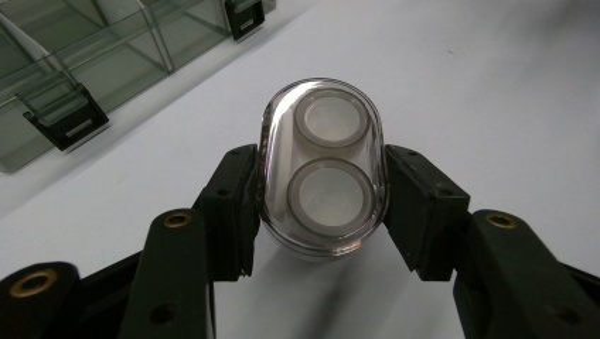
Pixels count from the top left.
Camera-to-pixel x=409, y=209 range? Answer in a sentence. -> Pixel x=409, y=209 has a depth from the camera of 8.2 cm.
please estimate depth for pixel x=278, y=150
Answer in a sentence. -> The distance from the camera to pixel x=278, y=150 comes out to 9.0 cm.
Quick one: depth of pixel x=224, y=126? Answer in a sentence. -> From the lens, pixel x=224, y=126 is about 16.1 cm away.
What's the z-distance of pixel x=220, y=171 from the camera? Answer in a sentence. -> Pixel x=220, y=171 appears at a camera distance of 8.6 cm.
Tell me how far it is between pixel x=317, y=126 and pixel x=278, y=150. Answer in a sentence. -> Pixel x=278, y=150 lies at a distance from pixel x=317, y=126 of about 1.5 cm.
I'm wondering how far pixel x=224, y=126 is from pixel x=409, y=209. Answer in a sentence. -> Taking depth into account, pixel x=409, y=209 and pixel x=224, y=126 are 11.0 cm apart.
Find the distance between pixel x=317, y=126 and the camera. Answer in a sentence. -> Pixel x=317, y=126 appears at a camera distance of 9.4 cm.
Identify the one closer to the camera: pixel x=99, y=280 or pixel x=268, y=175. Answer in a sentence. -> Between pixel x=99, y=280 and pixel x=268, y=175, the one more in the foreground is pixel x=99, y=280.
